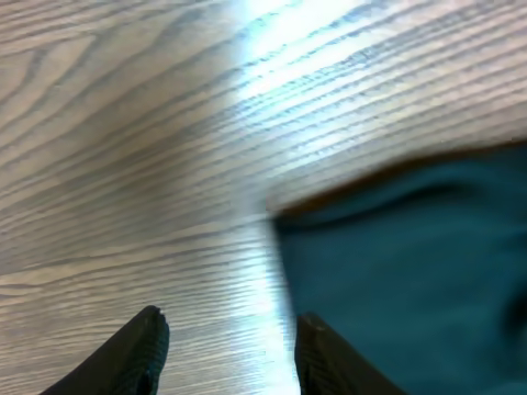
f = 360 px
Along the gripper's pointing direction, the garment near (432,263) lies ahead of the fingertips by 12.3 cm.
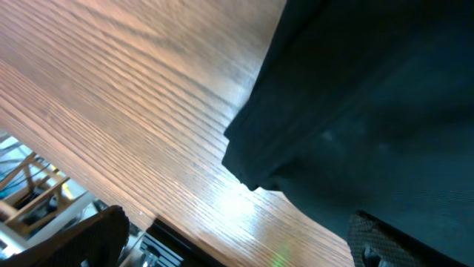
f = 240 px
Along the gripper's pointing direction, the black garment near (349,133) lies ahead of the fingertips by 3.9 cm.
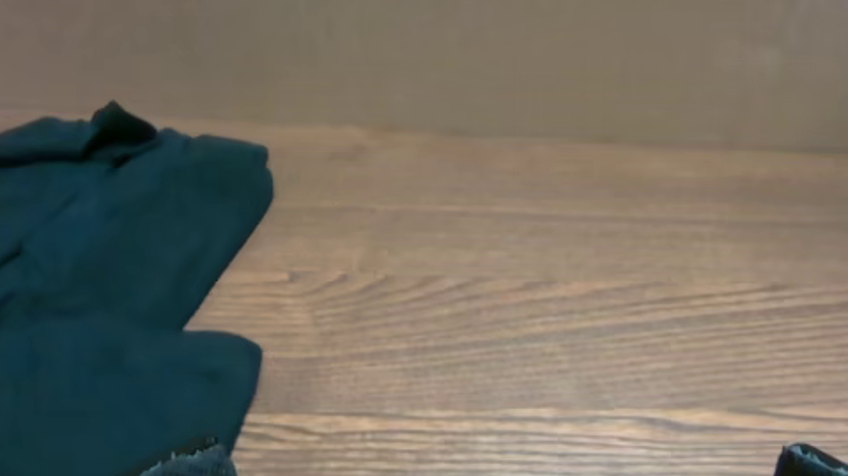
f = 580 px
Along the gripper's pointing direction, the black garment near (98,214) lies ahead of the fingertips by 31.0 cm.
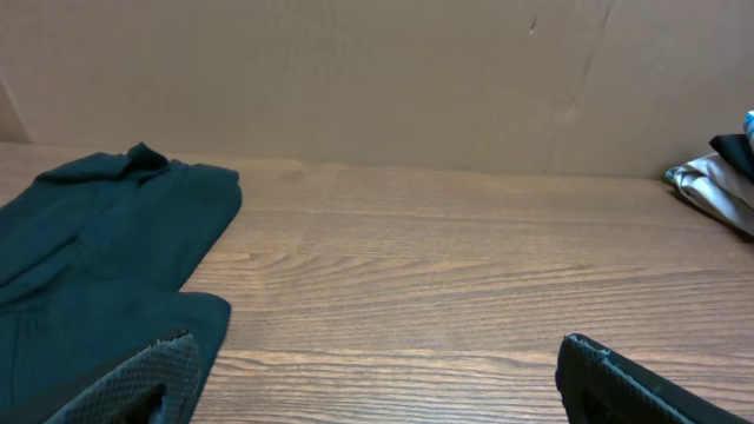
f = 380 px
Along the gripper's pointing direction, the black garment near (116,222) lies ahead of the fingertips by 28.2 cm.
